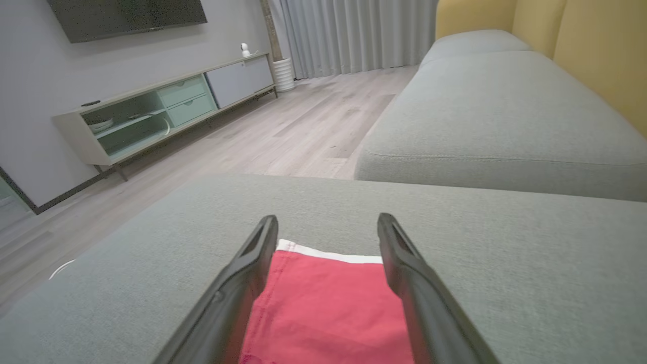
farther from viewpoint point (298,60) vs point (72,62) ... point (298,60)
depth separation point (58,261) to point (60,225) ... 0.29 m
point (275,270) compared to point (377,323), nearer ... point (377,323)
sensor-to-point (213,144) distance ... 2.03 m
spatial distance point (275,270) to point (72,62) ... 2.36 m
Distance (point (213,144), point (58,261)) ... 1.25 m
